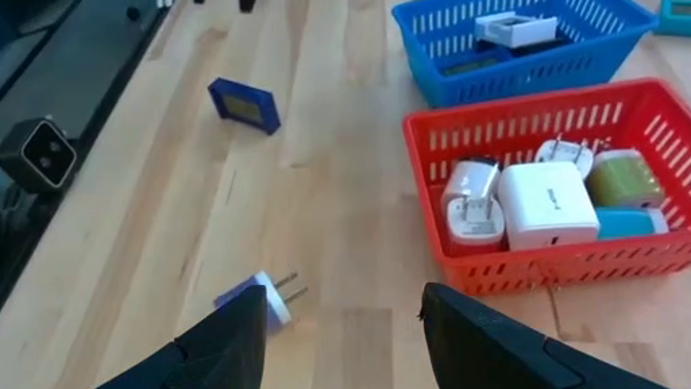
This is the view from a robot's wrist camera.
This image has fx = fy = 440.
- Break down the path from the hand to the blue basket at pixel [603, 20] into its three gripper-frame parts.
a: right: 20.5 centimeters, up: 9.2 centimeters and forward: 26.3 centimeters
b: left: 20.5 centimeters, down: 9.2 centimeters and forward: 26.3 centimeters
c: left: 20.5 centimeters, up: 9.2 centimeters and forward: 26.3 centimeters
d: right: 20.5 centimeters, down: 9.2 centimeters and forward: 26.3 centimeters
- a: right: 20.5 centimeters, up: 9.2 centimeters and forward: 26.3 centimeters
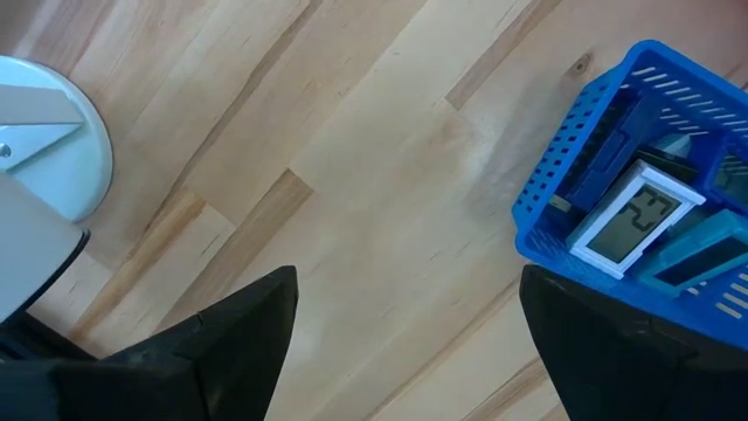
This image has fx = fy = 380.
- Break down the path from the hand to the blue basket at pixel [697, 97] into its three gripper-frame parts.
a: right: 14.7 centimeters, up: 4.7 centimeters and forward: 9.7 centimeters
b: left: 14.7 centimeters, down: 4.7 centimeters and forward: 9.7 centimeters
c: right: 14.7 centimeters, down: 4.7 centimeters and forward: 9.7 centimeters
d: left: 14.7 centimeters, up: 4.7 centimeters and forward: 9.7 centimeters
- a: right: 14.7 centimeters, up: 4.7 centimeters and forward: 9.7 centimeters
